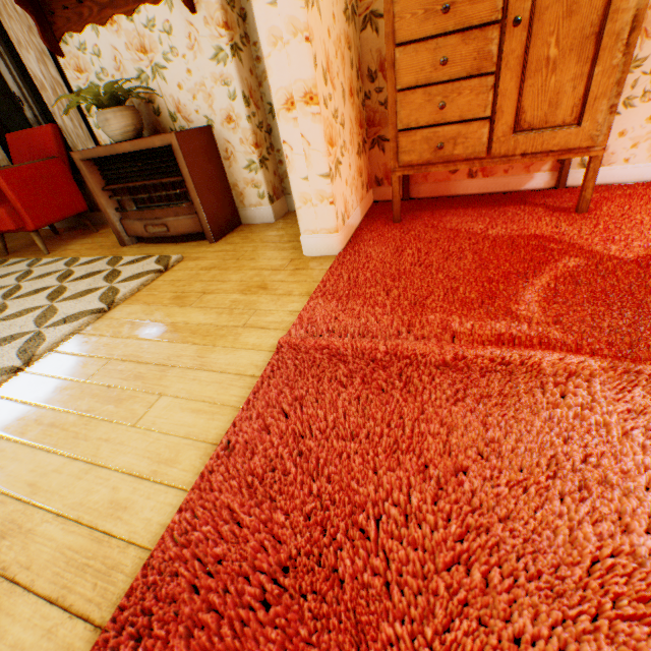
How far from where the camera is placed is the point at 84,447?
1.27 m

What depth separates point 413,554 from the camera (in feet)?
2.55

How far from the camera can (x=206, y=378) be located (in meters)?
1.48

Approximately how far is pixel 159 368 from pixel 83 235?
368 centimetres

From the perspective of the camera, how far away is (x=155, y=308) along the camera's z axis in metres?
2.14

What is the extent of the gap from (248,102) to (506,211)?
2.29 m

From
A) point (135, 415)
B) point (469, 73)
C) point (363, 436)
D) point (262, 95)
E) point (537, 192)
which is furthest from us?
point (262, 95)

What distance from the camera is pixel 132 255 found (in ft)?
10.3

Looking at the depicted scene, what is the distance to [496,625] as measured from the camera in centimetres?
66

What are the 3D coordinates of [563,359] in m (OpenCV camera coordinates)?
(0.84, 0.12, 1.16)

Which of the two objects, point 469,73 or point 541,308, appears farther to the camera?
point 469,73

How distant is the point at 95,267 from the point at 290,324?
2.32 m

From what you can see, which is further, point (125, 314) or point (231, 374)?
point (125, 314)

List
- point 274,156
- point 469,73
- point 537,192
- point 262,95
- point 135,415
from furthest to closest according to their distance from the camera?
1. point 274,156
2. point 262,95
3. point 537,192
4. point 469,73
5. point 135,415

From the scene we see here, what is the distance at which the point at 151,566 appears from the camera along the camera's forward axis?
866mm

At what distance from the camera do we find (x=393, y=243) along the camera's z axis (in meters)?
2.32

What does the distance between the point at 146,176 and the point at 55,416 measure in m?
2.35

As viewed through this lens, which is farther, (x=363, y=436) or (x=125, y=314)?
(x=125, y=314)

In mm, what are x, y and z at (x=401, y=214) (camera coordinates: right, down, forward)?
(653, -959, 2803)

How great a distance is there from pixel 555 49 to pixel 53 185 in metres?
4.62

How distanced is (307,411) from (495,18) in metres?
2.27

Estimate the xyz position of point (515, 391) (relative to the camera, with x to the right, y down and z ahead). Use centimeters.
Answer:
(66, 23, 114)

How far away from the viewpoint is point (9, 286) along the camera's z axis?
2.88 meters
